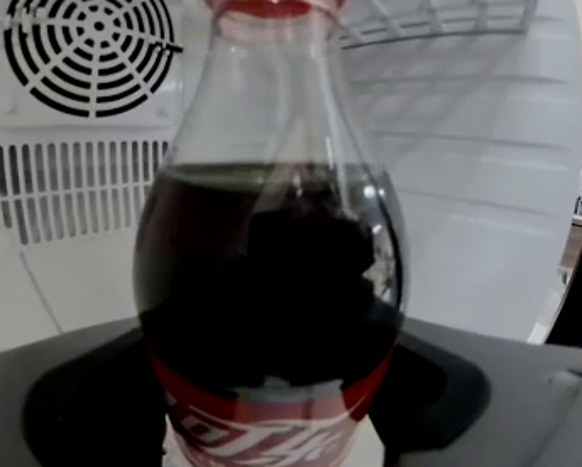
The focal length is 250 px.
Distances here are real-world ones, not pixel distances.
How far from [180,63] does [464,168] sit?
0.187 meters

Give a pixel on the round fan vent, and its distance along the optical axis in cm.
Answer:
(88, 36), 6.7 cm

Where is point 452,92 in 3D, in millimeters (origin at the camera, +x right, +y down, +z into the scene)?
(111, -89, 141)

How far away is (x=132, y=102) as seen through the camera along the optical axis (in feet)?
0.324

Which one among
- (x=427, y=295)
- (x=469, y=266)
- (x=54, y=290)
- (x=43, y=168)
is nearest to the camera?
(x=43, y=168)

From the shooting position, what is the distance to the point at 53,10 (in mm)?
51

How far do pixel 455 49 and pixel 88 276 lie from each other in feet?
0.873

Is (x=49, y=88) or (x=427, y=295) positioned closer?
(x=49, y=88)

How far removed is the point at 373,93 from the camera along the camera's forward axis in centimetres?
17.2

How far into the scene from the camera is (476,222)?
0.155 meters

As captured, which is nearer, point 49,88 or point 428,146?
point 49,88

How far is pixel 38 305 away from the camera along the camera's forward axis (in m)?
0.098

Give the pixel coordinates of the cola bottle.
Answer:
(269,263)

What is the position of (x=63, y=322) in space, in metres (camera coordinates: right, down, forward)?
(-0.126, 0.057, 0.111)

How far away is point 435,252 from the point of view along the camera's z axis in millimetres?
177

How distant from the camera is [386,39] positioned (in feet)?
0.487

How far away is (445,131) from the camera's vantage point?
0.151 meters

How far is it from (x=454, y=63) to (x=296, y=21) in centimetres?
13.2

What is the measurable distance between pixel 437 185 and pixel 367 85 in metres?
0.090
